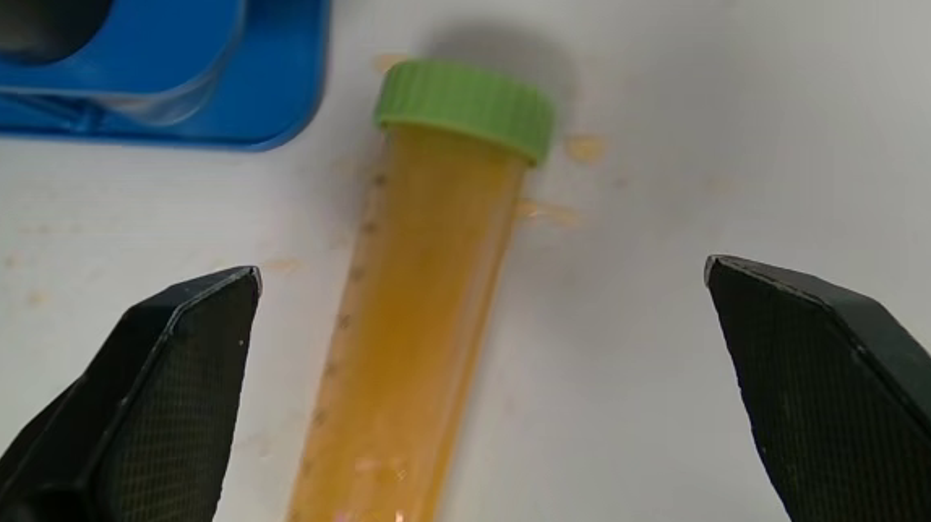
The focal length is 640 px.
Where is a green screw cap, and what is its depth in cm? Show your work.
Pixel: (464, 111)
Opposite edges: (381, 84), (554, 129)
Span in pixels = √((554 − 381)² + (129 − 84)²) = 179 px
True span ≈ 3.6 cm
Depth = focal length × true span ÷ span in pixels = 640 × 3.6 ÷ 179 = 12.9 cm
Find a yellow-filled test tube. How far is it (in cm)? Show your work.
Pixel: (401, 354)
Opposite edges: (336, 328), (477, 359)
Span in pixels = √((477 − 336)² + (359 − 328)²) = 144 px
True span ≈ 3.2 cm
Depth = focal length × true span ÷ span in pixels = 640 × 3.2 ÷ 144 = 14.2 cm
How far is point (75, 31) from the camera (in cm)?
9.9
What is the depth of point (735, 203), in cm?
14.3
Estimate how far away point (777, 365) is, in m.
0.081
